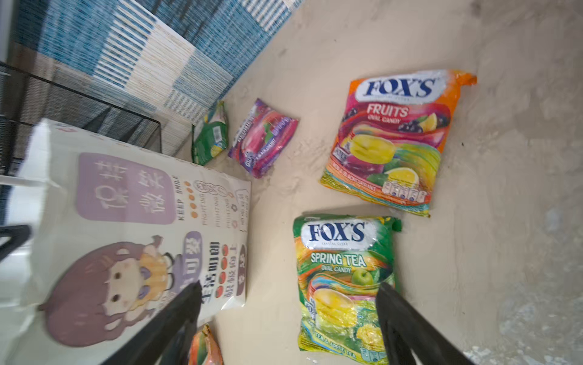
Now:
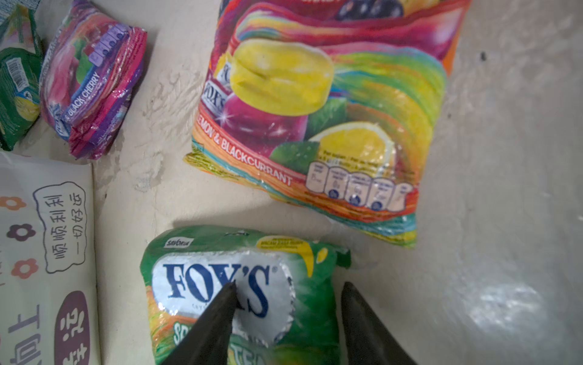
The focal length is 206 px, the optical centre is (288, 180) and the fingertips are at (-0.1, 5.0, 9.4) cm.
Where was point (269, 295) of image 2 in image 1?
[364, 232]
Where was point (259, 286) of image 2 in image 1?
[359, 229]
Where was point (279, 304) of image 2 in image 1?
[368, 234]
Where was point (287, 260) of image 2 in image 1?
[372, 220]
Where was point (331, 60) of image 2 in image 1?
[394, 145]
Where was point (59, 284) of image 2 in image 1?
[241, 238]
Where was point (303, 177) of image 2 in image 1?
[380, 187]
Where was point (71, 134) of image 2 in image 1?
[254, 165]
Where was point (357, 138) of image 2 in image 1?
[403, 173]
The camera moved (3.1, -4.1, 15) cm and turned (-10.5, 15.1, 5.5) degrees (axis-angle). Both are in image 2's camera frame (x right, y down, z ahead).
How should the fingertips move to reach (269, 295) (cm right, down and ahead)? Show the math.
Match in image 1: (364, 232)
Lens distortion: small
Corrected for the turn = (364, 232) rotated by (10.5, -15.1, -5.5) degrees = (308, 187)
Disparity in y = 187 - 295 = -108 px
Pixels from centre = 187 - 180 = 7 px
Depth = (focal length · move down - pixels from centre · move ahead) / disparity = (206 · (-4.1) - 7 · 15) / (-108) = (-844.6 - 105) / (-108) = -949.6 / (-108) = 8.8 cm
Right of the camera ≈ -0.8 cm
Down from the camera ≈ 4.6 cm
Offset = (right, down, depth) - fingertips = (-0.8, 4.6, 8.8) - (-0.1, 5.0, 9.4) = (-0.7, -0.4, -0.6) cm
Would closing now pinch that exact spot? yes
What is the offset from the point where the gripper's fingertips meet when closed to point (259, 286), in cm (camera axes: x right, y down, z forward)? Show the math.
Match in image 1: (359, 229)
Lens distortion: small
Corrected for the turn = (359, 229) rotated by (10.5, -15.1, -5.5) degrees = (303, 185)
Disparity in y = 185 - 286 = -101 px
Pixels from centre = 185 - 180 = 5 px
Depth = (focal length · move down - pixels from centre · move ahead) / disparity = (206 · (-4.1) - 5 · 15) / (-101) = (-844.6 - 75) / (-101) = -919.6 / (-101) = 9.1 cm
Right of the camera ≈ -1.3 cm
Down from the camera ≈ 4.4 cm
Offset = (right, down, depth) - fingertips = (-1.3, 4.4, 9.1) - (-0.1, 5.0, 9.4) = (-1.2, -0.6, -0.3) cm
Would closing now pinch that exact spot? yes
